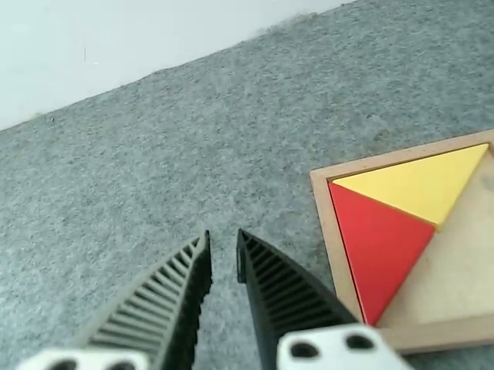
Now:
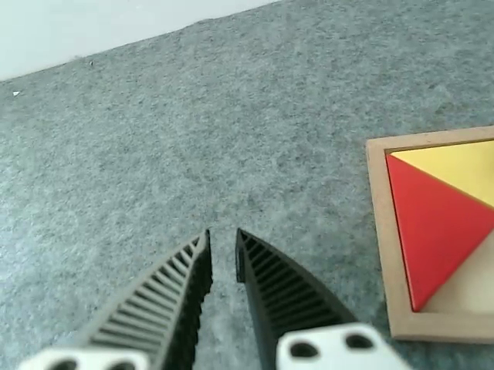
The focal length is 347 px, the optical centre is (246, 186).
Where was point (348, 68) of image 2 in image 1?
[294, 105]
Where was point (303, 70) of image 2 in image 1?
[254, 110]
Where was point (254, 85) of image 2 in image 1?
[209, 128]
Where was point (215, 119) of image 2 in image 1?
[174, 164]
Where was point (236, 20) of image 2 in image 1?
[190, 68]
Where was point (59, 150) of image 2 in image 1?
[22, 208]
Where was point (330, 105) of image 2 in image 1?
[280, 140]
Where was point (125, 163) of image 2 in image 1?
[88, 215]
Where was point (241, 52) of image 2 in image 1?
[196, 98]
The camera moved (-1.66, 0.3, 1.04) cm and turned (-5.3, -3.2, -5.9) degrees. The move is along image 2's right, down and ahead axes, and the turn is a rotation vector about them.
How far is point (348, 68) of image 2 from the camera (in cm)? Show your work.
Same point in image 1: (294, 105)
Lens distortion: small
Without the rotation = (294, 105) rotated by (5.3, 3.2, 5.9) degrees = (326, 76)
Disparity in x = 326 - 348 = -22 px
Pixels from centre = 326 - 246 = 80 px
Depth = (focal length · move right - pixels from centre · move ahead) / disparity = (347 · (-1.66) - 80 · 1.04) / (-22) = (-576.02 - 83.2) / (-22) = -659.22 / (-22) = 30.0 cm
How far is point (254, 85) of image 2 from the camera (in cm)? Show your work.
Same point in image 1: (209, 128)
Lens distortion: small
Without the rotation = (209, 128) rotated by (5.3, 3.2, 5.9) degrees = (236, 92)
Disparity in x = 236 - 254 = -18 px
Pixels from centre = 236 - 246 = -10 px
Depth = (focal length · move right - pixels from centre · move ahead) / disparity = (347 · (-1.66) - (-10) · 1.04) / (-18) = (-576.02 - (-10.4)) / (-18) = -565.62 / (-18) = 31.4 cm
